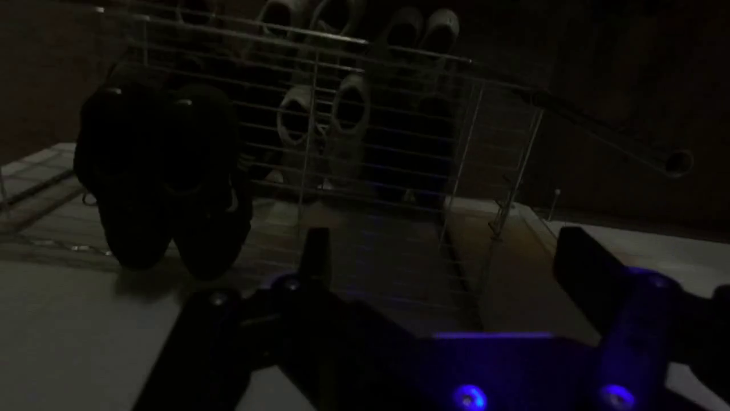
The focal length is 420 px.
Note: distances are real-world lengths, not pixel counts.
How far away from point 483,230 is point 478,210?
145 mm

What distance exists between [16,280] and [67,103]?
64.8 centimetres

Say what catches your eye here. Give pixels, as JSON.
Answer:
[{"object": "wire rack", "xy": [393, 51]}]

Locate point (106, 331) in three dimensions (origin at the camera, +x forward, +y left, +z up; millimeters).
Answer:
(621, 386, -185)

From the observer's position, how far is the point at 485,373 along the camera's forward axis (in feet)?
0.273

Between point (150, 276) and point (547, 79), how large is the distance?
111.4 cm

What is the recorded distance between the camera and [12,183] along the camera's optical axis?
938mm

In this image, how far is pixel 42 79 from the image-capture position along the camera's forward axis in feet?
3.644

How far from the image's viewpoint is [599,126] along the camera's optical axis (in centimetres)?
43.3

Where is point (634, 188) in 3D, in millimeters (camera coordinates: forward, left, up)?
(1343, -858, 61)

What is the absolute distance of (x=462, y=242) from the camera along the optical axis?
40.94 inches

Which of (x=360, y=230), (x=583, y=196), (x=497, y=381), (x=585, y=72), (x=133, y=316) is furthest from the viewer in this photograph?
(x=583, y=196)

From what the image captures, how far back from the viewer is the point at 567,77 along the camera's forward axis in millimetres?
1188

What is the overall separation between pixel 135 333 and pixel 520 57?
3.670ft

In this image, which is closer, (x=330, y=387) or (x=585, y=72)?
(x=330, y=387)

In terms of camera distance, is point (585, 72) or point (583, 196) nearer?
point (585, 72)

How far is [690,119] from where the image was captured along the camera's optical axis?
124.2 centimetres

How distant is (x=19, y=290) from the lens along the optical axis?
2.200 ft
